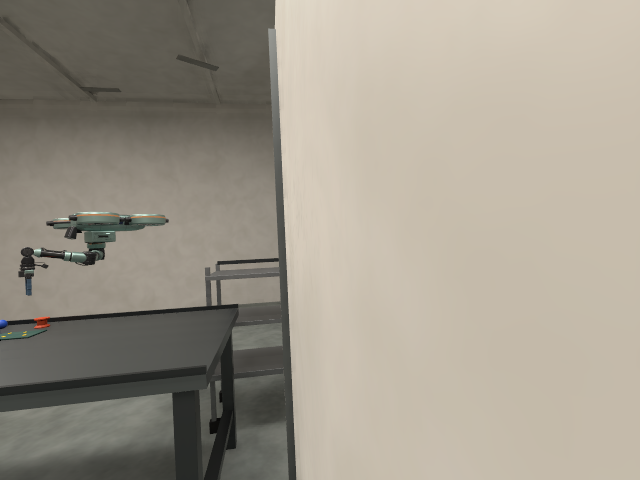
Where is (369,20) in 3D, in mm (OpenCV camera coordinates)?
(25, -109, 159)

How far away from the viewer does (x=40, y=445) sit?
215.0 cm

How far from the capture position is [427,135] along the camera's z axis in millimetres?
107

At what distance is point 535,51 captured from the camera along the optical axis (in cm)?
6.4

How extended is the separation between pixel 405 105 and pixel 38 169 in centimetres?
857.3

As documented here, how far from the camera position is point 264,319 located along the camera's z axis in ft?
7.429

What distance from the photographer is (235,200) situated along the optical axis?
275.52 inches

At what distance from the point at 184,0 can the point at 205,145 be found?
326.8 cm

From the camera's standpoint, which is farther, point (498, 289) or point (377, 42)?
point (377, 42)

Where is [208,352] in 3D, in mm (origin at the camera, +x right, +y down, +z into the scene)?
(-435, 439, 1247)

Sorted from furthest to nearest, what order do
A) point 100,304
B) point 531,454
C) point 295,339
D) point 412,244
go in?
point 100,304, point 295,339, point 412,244, point 531,454

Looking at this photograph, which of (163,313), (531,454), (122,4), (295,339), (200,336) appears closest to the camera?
(531,454)

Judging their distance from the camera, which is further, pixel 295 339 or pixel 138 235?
pixel 138 235

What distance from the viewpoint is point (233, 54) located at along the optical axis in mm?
5211

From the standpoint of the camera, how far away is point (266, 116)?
7128 millimetres

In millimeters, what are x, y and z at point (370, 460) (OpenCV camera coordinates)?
(30, 132, 192)

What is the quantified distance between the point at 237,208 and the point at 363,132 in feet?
23.281

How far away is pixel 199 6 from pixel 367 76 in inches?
204.38

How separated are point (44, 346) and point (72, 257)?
0.737 m

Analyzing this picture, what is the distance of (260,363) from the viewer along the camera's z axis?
7.780 feet

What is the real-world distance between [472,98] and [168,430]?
2805 mm

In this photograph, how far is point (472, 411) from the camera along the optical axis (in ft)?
0.294
